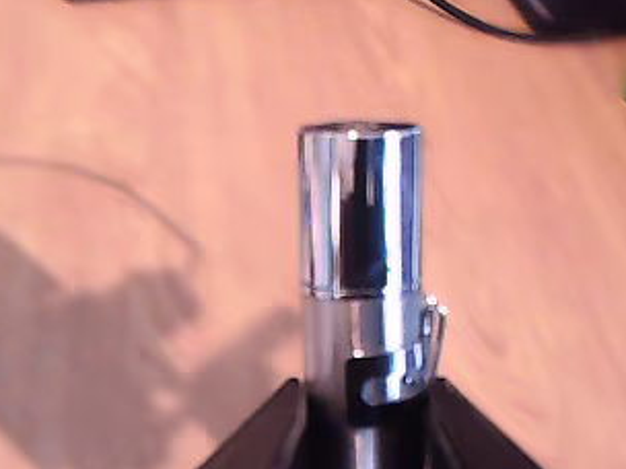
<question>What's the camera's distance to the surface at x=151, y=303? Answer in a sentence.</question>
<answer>The camera sees the surface at x=151, y=303 at a depth of 0.468 m.</answer>
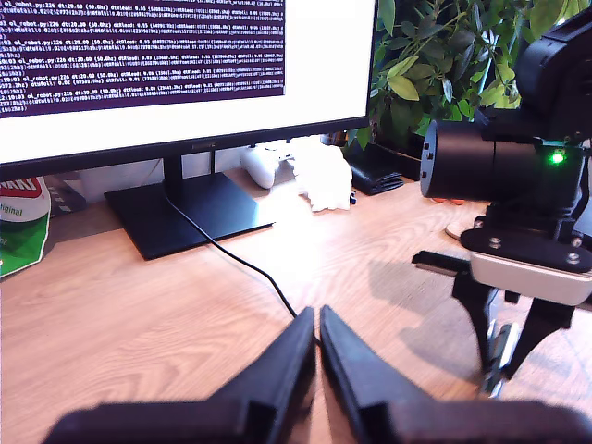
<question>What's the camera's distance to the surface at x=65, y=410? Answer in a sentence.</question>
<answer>The camera sees the surface at x=65, y=410 at a depth of 0.323 m.</answer>
